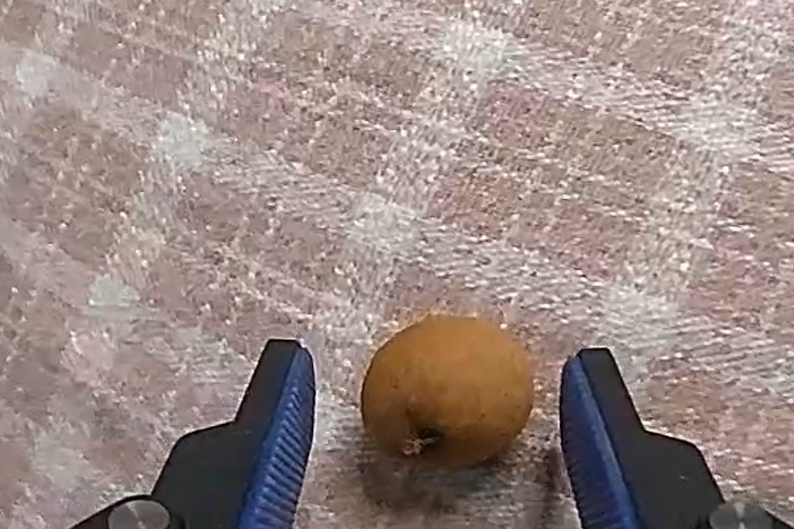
Is the brown kiwi seen at <448, 391> small enough across to fit a 60 mm opening?
(A) No
(B) Yes
B
What distance separates the brown kiwi seen at <448, 391> from the camera?
(A) 120 mm
(B) 60 mm
(C) 30 mm
A
